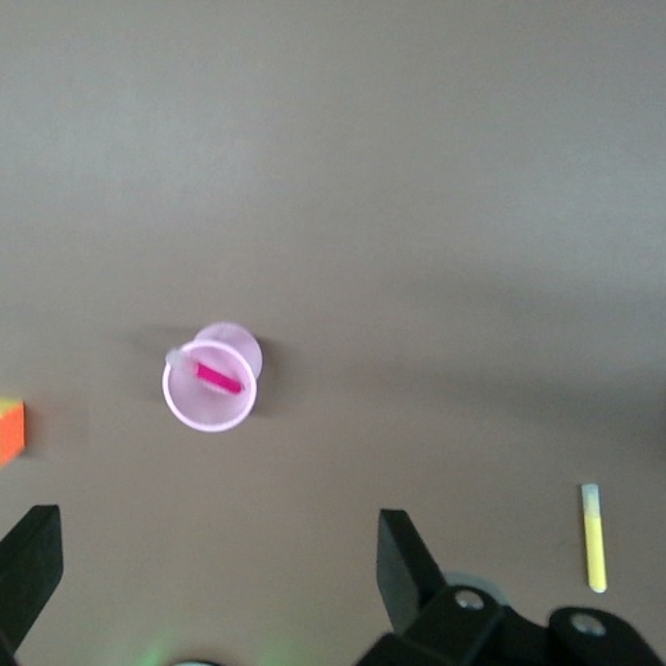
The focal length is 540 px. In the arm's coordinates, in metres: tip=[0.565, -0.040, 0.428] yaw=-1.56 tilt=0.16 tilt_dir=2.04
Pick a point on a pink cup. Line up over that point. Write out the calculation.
Pink cup: pixel (226, 347)
Going straight down, the gripper lands at: (300, 333)
Offset right in the image ≈ -0.062 m
Offset up in the image ≈ 0.002 m
Image right, in the arm's axes = (cos(yaw), sin(yaw)) = (cos(-1.56), sin(-1.56)) = (0.011, -1.000)
Image up, in the arm's axes = (-sin(yaw), cos(yaw)) = (1.000, 0.011)
Move = offset right * image right + offset up * image up = -0.062 * (0.011, -1.000) + 0.002 * (1.000, 0.011) = (0.001, 0.062) m
New position = tip + move = (0.565, -0.040) + (0.001, 0.062) = (0.566, 0.022) m
Length of the move = sqrt(0.001^2 + 0.062^2) = 0.062 m
Lined up already (within 0.02 m)? 0.062 >= 0.02, so no
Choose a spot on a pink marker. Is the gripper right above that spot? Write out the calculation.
Pink marker: pixel (204, 373)
Going straight down, the gripper lands at: (300, 333)
Offset right in the image ≈ -0.090 m
Offset up in the image ≈ -0.030 m
Image right, in the arm's axes = (cos(yaw), sin(yaw)) = (cos(-1.56), sin(-1.56)) = (0.011, -1.000)
Image up, in the arm's axes = (-sin(yaw), cos(yaw)) = (1.000, 0.011)
Move = offset right * image right + offset up * image up = -0.090 * (0.011, -1.000) + (-0.030) * (1.000, 0.011) = (-0.031, 0.090) m
New position = tip + move = (0.565, -0.040) + (-0.031, 0.090) = (0.534, 0.050) m
Length of the move = sqrt((-0.031)^2 + 0.090^2) = 0.095 m
Lined up (within 0.02 m)? 0.095 >= 0.02, so no
